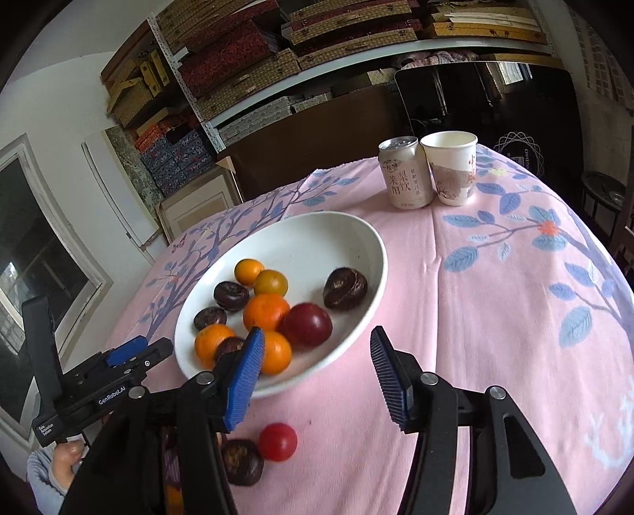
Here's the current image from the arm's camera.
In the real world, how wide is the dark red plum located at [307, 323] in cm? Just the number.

3.8

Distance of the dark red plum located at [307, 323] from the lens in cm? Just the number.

18.3

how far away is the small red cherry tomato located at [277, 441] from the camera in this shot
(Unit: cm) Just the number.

13.4

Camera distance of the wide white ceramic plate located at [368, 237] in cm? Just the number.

25.3

